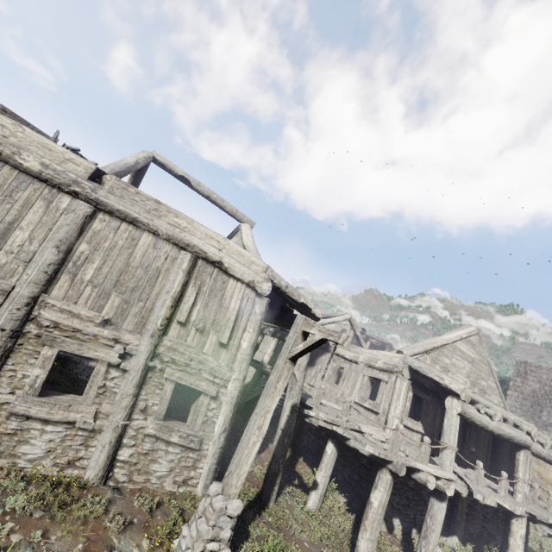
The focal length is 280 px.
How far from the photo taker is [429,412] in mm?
11398

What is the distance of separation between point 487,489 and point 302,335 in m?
9.54

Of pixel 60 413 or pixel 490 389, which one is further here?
pixel 490 389

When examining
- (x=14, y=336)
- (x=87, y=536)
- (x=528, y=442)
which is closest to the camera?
(x=87, y=536)

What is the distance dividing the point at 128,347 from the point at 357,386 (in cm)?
990

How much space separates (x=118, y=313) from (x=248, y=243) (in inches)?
196

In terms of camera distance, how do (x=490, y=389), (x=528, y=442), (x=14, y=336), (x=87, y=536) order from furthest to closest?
(x=490, y=389)
(x=528, y=442)
(x=14, y=336)
(x=87, y=536)

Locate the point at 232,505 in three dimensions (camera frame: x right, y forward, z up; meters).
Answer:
(-0.78, 4.91, -4.09)

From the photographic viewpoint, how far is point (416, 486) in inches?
409

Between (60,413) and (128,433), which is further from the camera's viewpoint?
(128,433)

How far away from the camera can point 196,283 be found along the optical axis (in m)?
6.95

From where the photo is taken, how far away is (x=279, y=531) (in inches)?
269

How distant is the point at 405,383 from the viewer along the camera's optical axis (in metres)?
10.5

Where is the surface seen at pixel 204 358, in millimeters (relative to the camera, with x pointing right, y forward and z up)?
(-1781, 6906, -2061)

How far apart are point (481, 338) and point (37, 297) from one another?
1708cm

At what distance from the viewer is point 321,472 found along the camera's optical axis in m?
8.83

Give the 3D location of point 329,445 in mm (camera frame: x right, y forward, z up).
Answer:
(1748, 9094, -5584)

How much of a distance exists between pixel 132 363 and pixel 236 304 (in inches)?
108

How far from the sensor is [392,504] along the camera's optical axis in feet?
32.4

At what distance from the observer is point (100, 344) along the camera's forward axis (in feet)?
19.3

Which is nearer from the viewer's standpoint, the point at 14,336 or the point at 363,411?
the point at 14,336

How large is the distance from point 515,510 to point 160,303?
39.1 ft

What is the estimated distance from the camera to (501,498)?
877 cm
